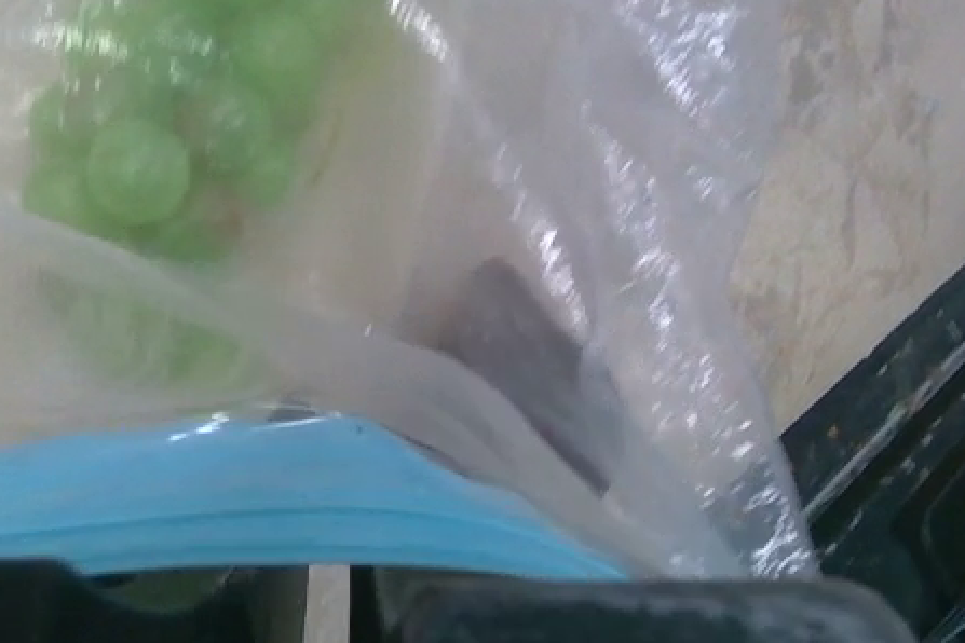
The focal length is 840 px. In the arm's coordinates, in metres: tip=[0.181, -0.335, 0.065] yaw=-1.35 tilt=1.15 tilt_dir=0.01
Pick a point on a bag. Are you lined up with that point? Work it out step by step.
Bag: at (277, 91)
Spot straight below the gripper: (247, 432)
Offset right in the image ≈ 0.000 m
Offset up in the image ≈ 0.077 m
Image right, in the arm's axes = (cos(yaw), sin(yaw)) = (cos(-1.35), sin(-1.35)) = (0.219, -0.976)
Image up, in the arm's axes = (-sin(yaw), cos(yaw)) = (0.976, 0.219)
Move = offset right · image right + offset up · image up = 0.000 · (0.219, -0.976) + 0.077 · (0.976, 0.219) = (0.075, 0.017) m
Target = tip + move = (0.181, -0.335) + (0.075, 0.017) = (0.256, -0.318) m
Length of the move = √(0.075² + 0.017²) = 0.077 m
Lined up (within 0.02 m)? 0.077 ≥ 0.02, so no
